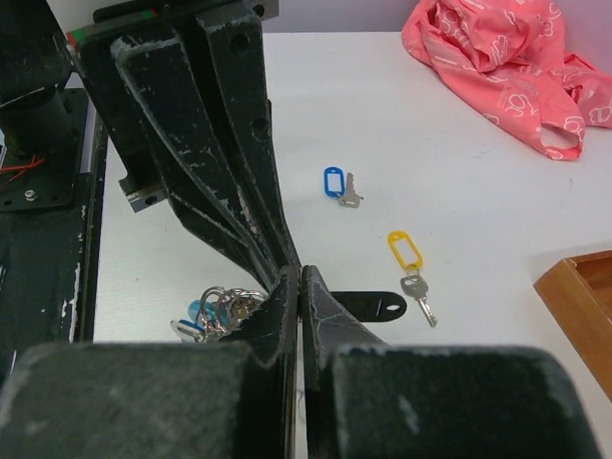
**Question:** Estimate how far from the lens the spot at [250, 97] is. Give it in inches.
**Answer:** Approximately 5.8 inches

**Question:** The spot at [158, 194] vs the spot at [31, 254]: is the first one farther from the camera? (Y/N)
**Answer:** N

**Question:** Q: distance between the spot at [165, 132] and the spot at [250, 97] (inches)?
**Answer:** Approximately 1.3 inches

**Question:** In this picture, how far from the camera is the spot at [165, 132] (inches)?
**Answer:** Approximately 5.4 inches

